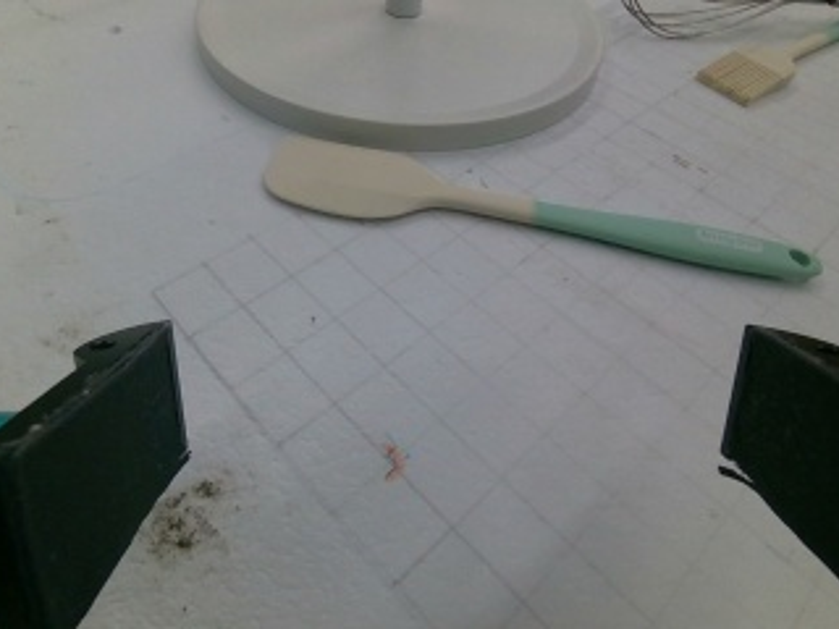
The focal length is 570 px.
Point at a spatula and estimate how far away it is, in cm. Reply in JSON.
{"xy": [520, 208], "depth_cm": 21.3}
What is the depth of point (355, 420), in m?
0.162
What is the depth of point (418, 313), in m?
0.187
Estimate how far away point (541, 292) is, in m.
0.196
